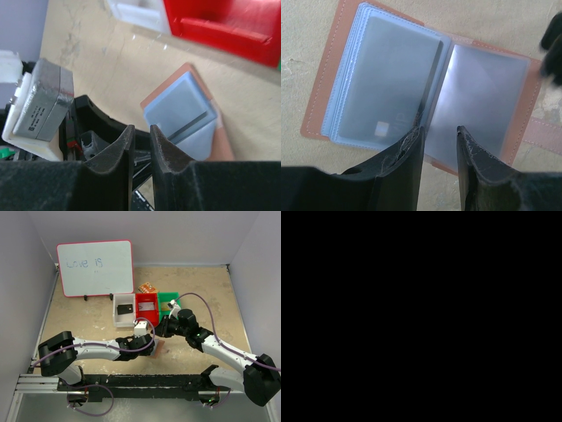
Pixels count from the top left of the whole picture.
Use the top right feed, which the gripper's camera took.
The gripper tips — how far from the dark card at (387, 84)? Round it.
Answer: Distance is 5cm.
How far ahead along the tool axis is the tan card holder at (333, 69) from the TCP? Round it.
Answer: 3cm along the approach axis.
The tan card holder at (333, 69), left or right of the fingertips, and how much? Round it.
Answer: Roughly 8cm to the left for the tan card holder at (333, 69).
